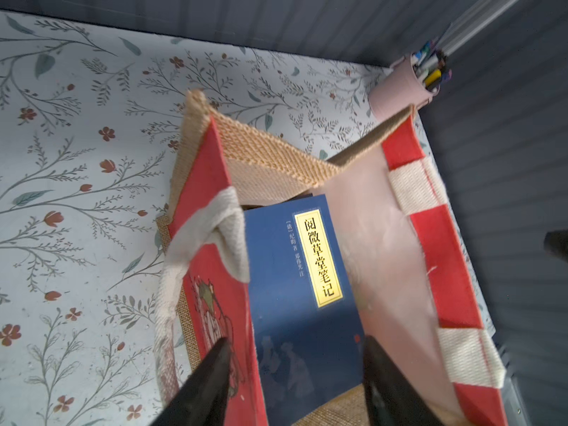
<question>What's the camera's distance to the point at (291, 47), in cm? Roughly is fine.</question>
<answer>roughly 48 centimeters</answer>
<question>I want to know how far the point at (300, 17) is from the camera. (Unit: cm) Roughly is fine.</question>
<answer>roughly 42 centimeters</answer>
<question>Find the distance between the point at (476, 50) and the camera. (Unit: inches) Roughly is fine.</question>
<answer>roughly 21 inches</answer>
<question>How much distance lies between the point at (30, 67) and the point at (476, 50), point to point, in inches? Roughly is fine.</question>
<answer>roughly 32 inches</answer>
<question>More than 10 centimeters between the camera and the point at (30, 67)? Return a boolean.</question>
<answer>true</answer>
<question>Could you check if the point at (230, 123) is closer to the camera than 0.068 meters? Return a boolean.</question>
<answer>false</answer>
